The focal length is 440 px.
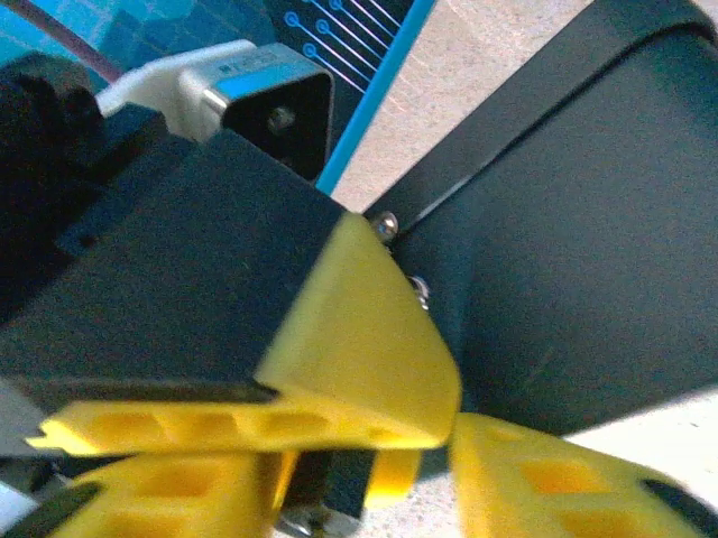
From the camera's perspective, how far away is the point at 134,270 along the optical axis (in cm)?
5.8

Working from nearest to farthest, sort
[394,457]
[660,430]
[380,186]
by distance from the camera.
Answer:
[394,457] → [660,430] → [380,186]

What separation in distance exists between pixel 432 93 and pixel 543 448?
0.438 meters

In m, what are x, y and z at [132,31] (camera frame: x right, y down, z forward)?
(-0.265, -0.282, 0.506)

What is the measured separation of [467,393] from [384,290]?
0.046m

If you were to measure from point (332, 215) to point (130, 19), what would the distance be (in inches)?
22.82

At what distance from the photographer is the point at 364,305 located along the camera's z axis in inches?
2.53

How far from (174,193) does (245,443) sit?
41mm

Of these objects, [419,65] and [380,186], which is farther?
[419,65]

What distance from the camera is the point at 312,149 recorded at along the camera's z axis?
0.150 m

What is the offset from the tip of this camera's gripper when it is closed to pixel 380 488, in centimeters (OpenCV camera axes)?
(0.3, 1.1, -0.1)

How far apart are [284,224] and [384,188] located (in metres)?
0.388

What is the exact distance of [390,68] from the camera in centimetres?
60.5

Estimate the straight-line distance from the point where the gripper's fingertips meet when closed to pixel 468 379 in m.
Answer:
0.027

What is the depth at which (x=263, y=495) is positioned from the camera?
0.250ft

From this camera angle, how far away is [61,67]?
0.080 m

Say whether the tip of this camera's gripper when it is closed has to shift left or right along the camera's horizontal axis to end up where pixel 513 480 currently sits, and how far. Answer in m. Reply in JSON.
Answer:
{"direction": "right", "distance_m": 0.021}

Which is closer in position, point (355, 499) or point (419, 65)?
point (355, 499)

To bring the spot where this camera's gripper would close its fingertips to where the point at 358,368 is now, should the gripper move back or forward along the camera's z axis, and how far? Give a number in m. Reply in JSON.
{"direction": "back", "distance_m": 0.033}

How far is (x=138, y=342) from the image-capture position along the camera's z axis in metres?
0.051

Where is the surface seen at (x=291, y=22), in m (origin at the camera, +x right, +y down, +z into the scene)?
(-0.092, -0.332, 0.577)

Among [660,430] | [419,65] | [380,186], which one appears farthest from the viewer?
[419,65]

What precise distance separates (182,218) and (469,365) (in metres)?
0.070

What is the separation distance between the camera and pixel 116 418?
0.183ft

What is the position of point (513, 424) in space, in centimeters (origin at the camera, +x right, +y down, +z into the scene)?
(2.9, 2.8, 8.2)

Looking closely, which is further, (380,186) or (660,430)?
(380,186)

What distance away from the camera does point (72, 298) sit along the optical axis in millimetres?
53
